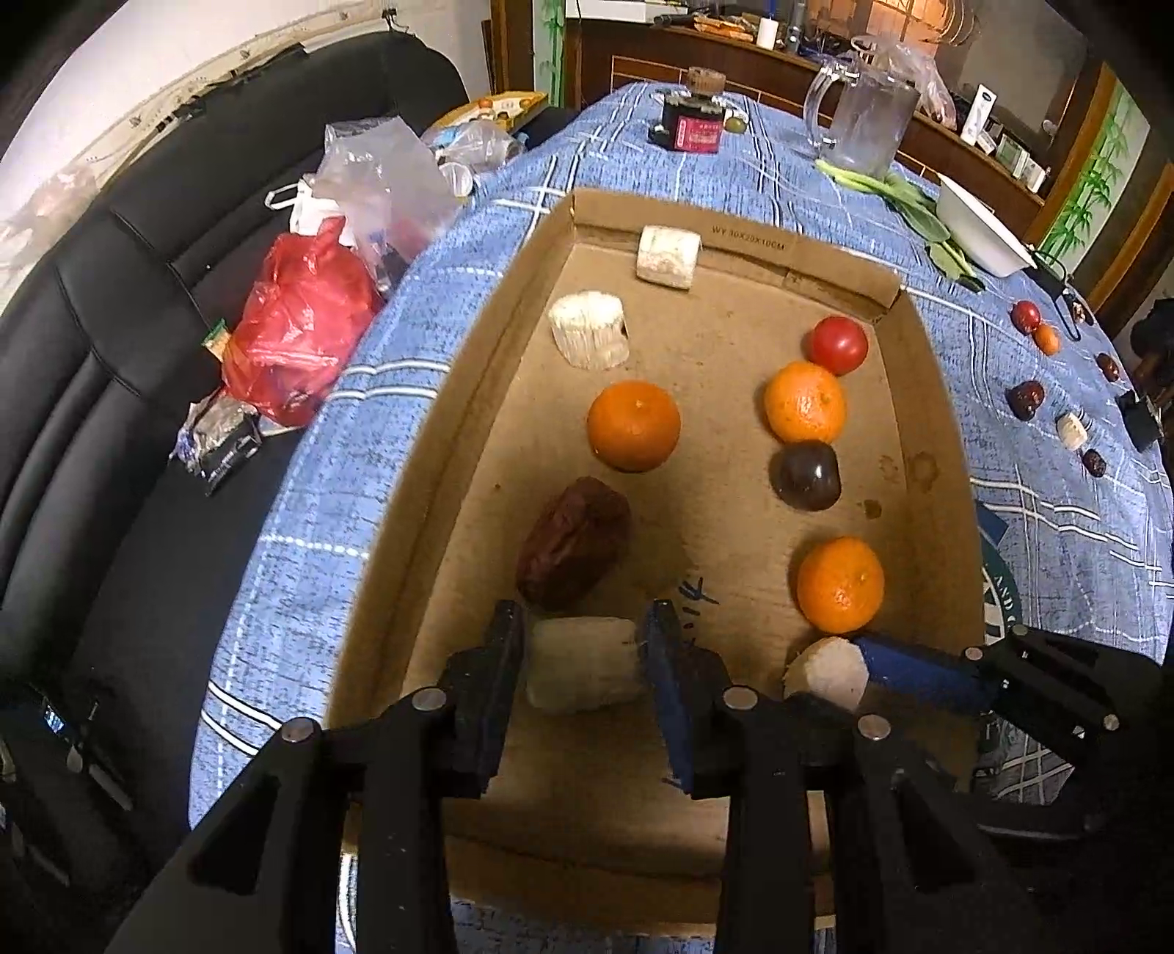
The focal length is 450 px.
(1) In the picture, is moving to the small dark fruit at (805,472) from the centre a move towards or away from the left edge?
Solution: Away from.
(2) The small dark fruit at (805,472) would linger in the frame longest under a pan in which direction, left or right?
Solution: Right.
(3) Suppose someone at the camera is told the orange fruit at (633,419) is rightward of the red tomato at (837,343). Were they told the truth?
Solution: No.
